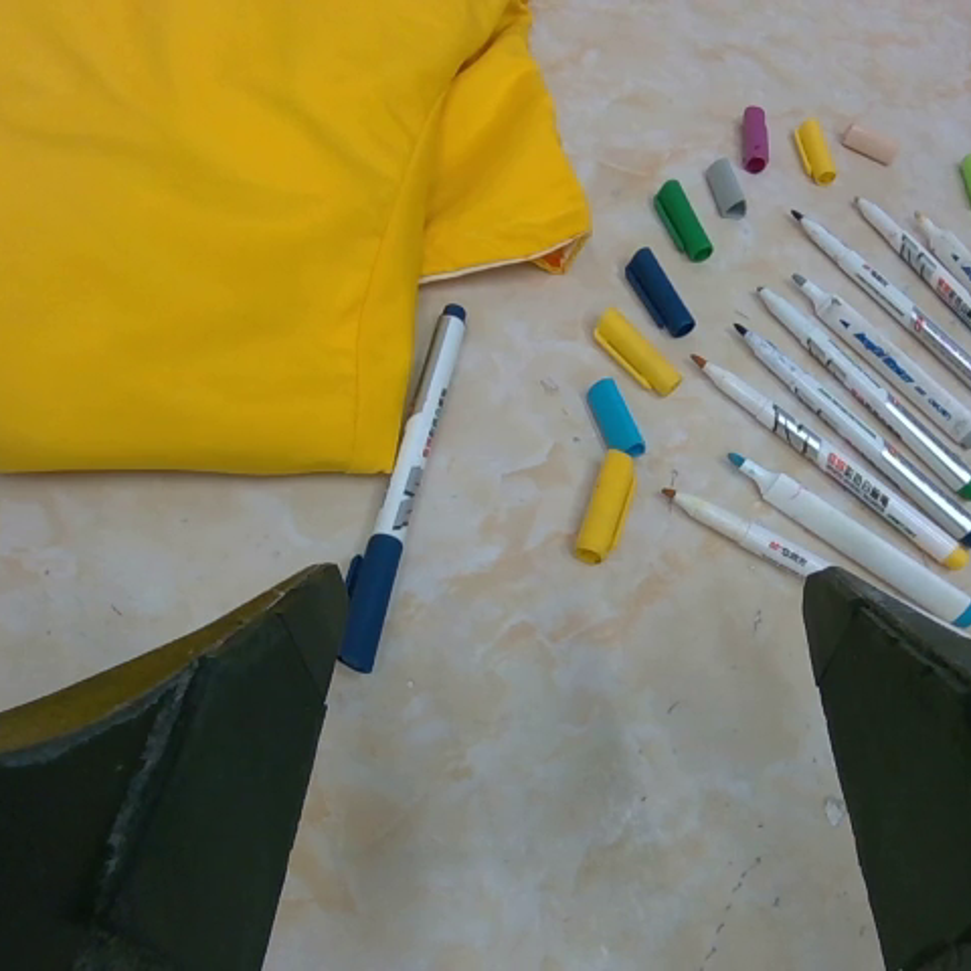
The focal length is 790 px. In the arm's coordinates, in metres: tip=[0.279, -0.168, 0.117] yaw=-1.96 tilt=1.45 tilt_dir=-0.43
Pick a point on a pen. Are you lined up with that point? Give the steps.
Pen: pixel (373, 571)
Where the gripper would land if it went straight down: (483, 735)
Gap right in the picture ≈ -0.039 m
Gap up in the picture ≈ 0.041 m
Picture right, in the arm's axes = (cos(yaw), sin(yaw)) = (cos(-1.96), sin(-1.96)) = (-0.379, -0.925)
Picture up, in the arm's axes = (-sin(yaw), cos(yaw)) = (0.925, -0.379)
Move = gap right × picture right + gap up × picture up = -0.039 × (-0.379, -0.925) + 0.041 × (0.925, -0.379) = (0.053, 0.021) m
New position = tip + move = (0.279, -0.168) + (0.053, 0.021) = (0.332, -0.147) m
Distance to move = √(0.053² + 0.021²) = 0.057 m
Lined up (within 0.02 m)? 0.057 ≥ 0.02, so no
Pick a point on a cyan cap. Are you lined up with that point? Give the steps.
Cyan cap: pixel (622, 433)
Where the gripper would land if it went straight down: (483, 735)
Gap right in the picture ≈ 0.042 m
Gap up in the picture ≈ 0.109 m
Picture right, in the arm's axes = (cos(yaw), sin(yaw)) = (cos(-1.96), sin(-1.96)) = (-0.379, -0.925)
Picture up, in the arm's axes = (-sin(yaw), cos(yaw)) = (0.925, -0.379)
Move = gap right × picture right + gap up × picture up = 0.042 × (-0.379, -0.925) + 0.109 × (0.925, -0.379) = (0.085, -0.080) m
New position = tip + move = (0.279, -0.168) + (0.085, -0.080) = (0.364, -0.248) m
Distance to move = √(0.085² + (-0.080)²) = 0.117 m
Lined up (within 0.02 m)? 0.117 ≥ 0.02, so no
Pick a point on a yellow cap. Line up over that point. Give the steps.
Yellow cap: pixel (626, 344)
Where the gripper would land if it went straight down: (483, 735)
Gap right in the picture ≈ 0.045 m
Gap up in the picture ≈ 0.152 m
Picture right, in the arm's axes = (cos(yaw), sin(yaw)) = (cos(-1.96), sin(-1.96)) = (-0.379, -0.925)
Picture up, in the arm's axes = (-sin(yaw), cos(yaw)) = (0.925, -0.379)
Move = gap right × picture right + gap up × picture up = 0.045 × (-0.379, -0.925) + 0.152 × (0.925, -0.379) = (0.124, -0.099) m
New position = tip + move = (0.279, -0.168) + (0.124, -0.099) = (0.403, -0.267) m
Distance to move = √(0.124² + (-0.099)²) = 0.159 m
Already lined up (within 0.02 m)? 0.159 ≥ 0.02, so no
